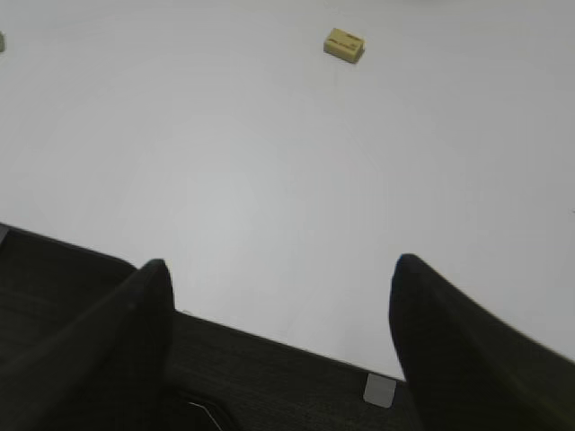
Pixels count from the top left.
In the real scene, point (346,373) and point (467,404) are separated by 927 millimetres, point to point.
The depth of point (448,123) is 374 millimetres.
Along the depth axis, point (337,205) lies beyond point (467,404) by 264 millimetres.
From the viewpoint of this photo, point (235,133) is 371 millimetres away.
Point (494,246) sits 328 millimetres from the camera.
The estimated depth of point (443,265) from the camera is 322 millimetres.
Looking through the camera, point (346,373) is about 939 millimetres away.
